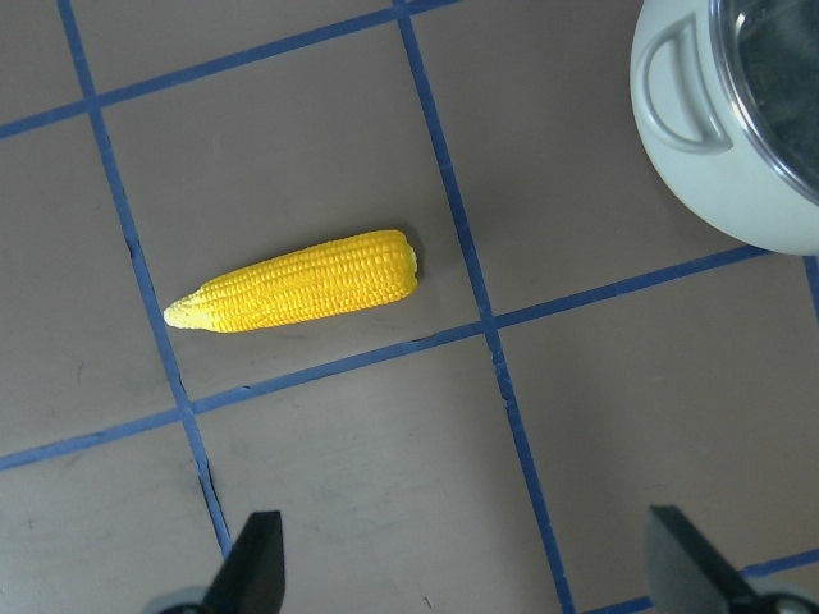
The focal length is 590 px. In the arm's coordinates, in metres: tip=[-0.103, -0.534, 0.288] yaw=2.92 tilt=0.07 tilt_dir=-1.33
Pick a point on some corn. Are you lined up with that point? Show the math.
Corn: at (362, 271)
Where the gripper would land: (441, 367)
Error right in the image: about -0.053 m
Error up in the image: about 0.072 m
Image right, in the arm's axes = (cos(yaw), sin(yaw)) = (cos(2.92), sin(2.92)) = (-0.976, 0.220)
Image up, in the arm's axes = (-sin(yaw), cos(yaw)) = (-0.220, -0.976)
Move = error right * image right + error up * image up = -0.053 * (-0.976, 0.220) + 0.072 * (-0.220, -0.976) = (0.036, -0.082) m
Target = tip + move = (-0.103, -0.534) + (0.036, -0.082) = (-0.067, -0.616) m
Distance to move = sqrt(0.036^2 + (-0.082)^2) = 0.090 m
Lined up (within 0.02 m)? 0.090 >= 0.02, so no
